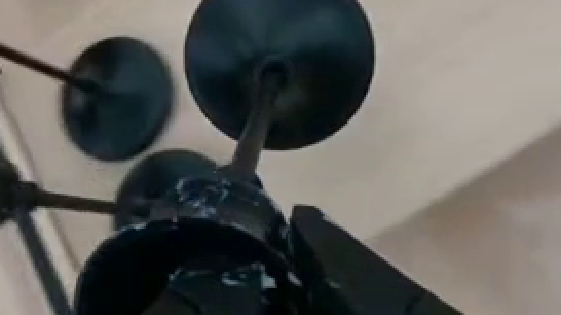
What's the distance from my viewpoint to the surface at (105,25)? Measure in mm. About 372 millimeters from the camera.
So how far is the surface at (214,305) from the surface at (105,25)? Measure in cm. 32.7 centimeters
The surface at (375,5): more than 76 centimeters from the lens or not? No
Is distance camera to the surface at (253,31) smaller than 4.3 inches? No
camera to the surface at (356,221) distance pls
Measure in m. It's about 0.318 meters away.
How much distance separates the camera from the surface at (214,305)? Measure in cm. About 7.2 centimeters.
